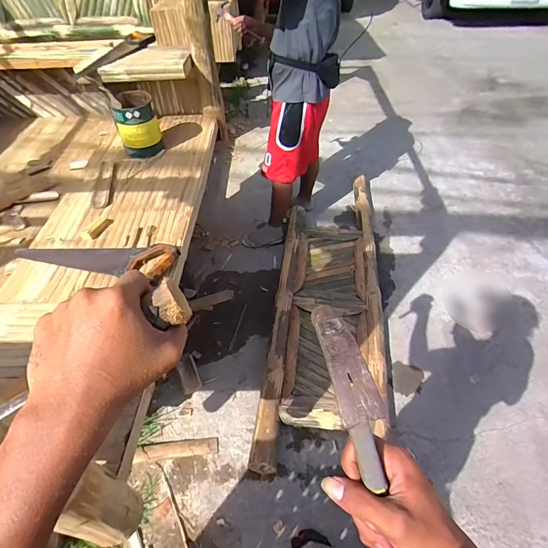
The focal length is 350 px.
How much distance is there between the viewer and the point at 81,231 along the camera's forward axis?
1137 millimetres

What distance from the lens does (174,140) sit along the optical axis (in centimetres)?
154.0

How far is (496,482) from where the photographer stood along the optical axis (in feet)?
4.22

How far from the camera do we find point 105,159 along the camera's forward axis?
1448 mm

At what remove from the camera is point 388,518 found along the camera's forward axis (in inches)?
11.08

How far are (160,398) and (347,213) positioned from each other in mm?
1557

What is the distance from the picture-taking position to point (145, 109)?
1334 millimetres

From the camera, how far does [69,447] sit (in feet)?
0.72

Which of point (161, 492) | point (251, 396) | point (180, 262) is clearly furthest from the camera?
point (251, 396)

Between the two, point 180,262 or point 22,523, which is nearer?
point 22,523

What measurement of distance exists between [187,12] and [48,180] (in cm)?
134.9

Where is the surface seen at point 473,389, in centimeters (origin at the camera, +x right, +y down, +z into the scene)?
(85.8, 49.8, 152.5)

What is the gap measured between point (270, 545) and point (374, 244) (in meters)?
1.50

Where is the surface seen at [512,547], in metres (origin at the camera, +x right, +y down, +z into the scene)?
(0.788, 0.901, 1.166)

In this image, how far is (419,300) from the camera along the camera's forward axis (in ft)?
6.05

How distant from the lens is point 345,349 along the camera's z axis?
0.838ft

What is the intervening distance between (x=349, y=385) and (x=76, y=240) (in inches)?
44.09

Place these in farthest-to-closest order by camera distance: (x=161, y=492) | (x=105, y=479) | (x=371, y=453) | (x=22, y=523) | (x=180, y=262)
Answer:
(x=161, y=492)
(x=180, y=262)
(x=105, y=479)
(x=371, y=453)
(x=22, y=523)

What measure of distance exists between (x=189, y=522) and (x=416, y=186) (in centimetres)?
239.8

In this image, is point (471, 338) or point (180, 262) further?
point (471, 338)

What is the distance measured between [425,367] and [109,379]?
158.3 cm

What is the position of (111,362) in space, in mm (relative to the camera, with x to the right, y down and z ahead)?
(-113, 62, 246)

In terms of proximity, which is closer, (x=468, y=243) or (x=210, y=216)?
(x=468, y=243)
